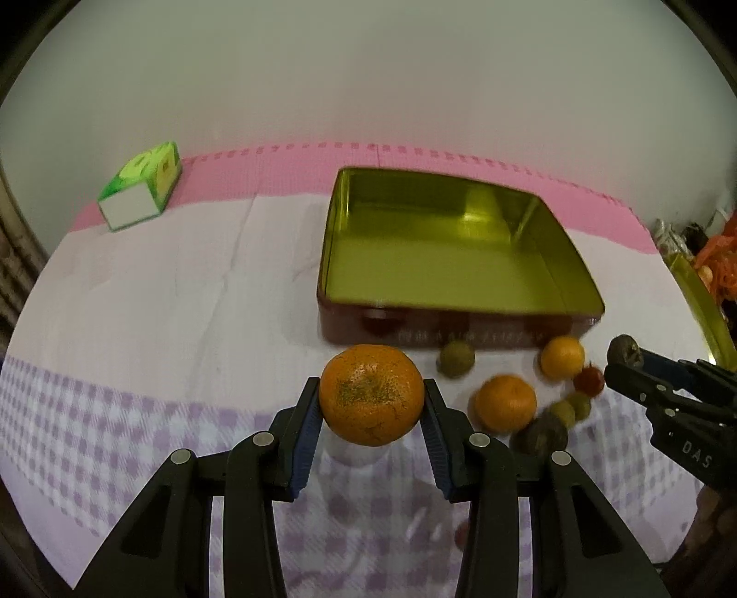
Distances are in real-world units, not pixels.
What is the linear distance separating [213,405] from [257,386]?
0.036 meters

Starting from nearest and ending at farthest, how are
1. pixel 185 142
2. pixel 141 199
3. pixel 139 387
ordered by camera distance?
1. pixel 139 387
2. pixel 141 199
3. pixel 185 142

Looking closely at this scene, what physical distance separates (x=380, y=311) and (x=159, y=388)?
17.8cm

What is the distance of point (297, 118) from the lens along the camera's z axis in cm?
35.7

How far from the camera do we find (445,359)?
18.5cm

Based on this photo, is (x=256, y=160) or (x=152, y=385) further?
(x=256, y=160)

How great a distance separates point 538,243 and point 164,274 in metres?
0.412

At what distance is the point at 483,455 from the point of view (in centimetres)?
6.8

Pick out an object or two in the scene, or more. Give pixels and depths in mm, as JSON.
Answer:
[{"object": "orange tangerine", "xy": [371, 394], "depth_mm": 96}, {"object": "open red toffee tin", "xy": [454, 249], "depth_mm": 271}]

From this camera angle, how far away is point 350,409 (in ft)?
0.312

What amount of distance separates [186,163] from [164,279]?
0.961 ft

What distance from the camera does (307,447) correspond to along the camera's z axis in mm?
84

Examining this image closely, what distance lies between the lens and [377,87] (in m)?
0.323

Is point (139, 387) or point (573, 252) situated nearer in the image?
point (139, 387)

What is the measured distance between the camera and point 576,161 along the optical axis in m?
0.380

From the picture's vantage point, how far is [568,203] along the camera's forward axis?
0.368 meters

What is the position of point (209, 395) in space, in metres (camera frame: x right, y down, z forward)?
(-0.112, 0.060, 0.171)

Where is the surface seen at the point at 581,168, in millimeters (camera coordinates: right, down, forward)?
(420, -282, 387)
